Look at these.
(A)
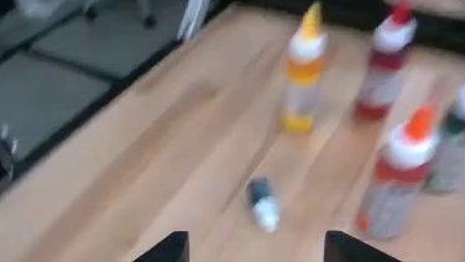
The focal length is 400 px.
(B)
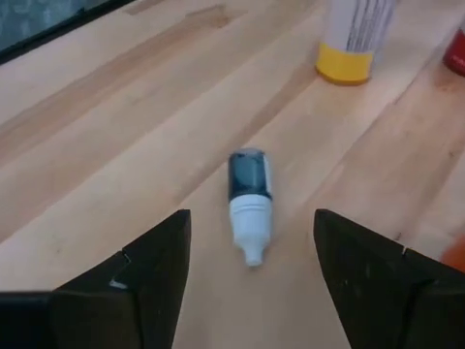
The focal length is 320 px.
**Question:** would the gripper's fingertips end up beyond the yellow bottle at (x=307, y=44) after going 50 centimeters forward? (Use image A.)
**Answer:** yes

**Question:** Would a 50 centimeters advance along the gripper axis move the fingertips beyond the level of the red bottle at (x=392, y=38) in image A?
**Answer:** yes

